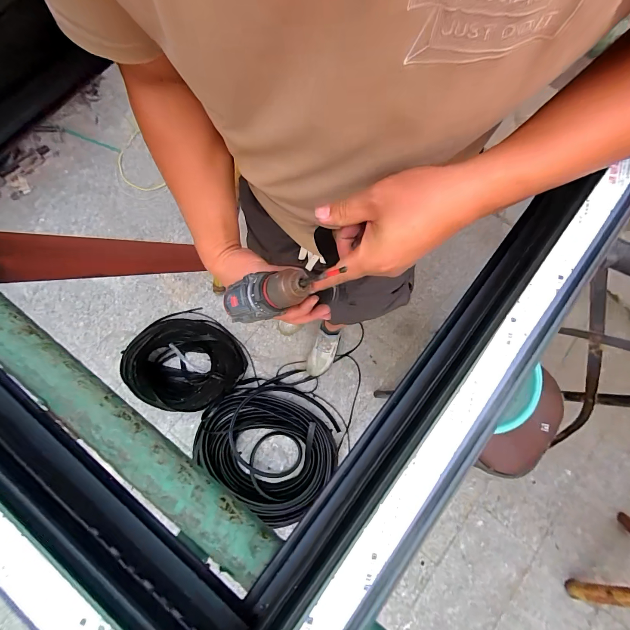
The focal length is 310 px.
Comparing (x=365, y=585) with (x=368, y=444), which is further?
(x=368, y=444)

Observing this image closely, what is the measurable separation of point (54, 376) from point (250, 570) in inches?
10.84

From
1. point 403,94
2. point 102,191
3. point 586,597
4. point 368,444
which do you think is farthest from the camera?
point 102,191

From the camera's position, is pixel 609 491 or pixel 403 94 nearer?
pixel 403 94

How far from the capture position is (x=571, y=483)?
4.318 ft

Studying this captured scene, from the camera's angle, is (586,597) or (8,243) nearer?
(8,243)

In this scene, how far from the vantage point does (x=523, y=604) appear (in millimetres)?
1243

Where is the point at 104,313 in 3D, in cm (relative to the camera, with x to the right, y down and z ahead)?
(-98.6, -0.9, 147.1)

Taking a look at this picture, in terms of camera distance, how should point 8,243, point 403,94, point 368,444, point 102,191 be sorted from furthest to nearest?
point 102,191, point 8,243, point 368,444, point 403,94

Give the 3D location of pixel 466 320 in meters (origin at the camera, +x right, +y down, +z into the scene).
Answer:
(0.157, 0.006, 0.325)

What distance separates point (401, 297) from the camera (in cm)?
82.4

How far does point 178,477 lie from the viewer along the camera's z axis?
0.312m

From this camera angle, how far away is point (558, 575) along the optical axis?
1257mm

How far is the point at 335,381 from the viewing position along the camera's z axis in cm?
139.5

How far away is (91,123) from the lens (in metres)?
1.724

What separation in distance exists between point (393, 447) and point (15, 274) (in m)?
0.544

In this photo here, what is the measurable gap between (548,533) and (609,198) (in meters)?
1.571

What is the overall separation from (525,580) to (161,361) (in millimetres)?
1753

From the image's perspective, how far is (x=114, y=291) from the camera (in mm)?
1503

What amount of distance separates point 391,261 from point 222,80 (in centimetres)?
20.5

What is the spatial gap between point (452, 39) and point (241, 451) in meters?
1.391

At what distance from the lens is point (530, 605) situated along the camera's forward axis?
124.5cm

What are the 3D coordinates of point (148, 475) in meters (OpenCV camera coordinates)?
(-0.162, 0.156, 0.305)
